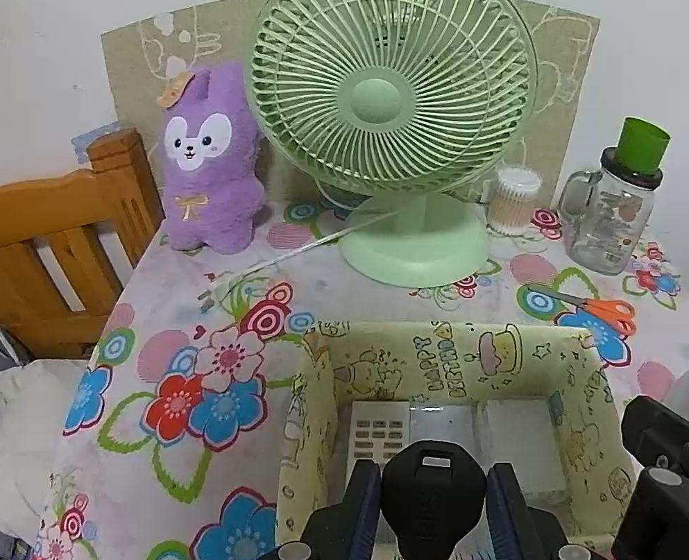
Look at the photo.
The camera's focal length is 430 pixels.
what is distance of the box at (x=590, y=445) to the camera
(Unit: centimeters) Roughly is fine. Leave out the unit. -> 22
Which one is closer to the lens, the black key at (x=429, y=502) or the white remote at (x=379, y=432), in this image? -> black key
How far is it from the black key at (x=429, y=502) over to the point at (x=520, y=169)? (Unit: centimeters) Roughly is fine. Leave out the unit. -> 47
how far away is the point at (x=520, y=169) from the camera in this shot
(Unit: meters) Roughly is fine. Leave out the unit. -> 0.48
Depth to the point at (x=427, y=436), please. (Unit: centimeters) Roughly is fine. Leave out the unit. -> 30
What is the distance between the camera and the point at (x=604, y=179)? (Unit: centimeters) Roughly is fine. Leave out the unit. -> 39
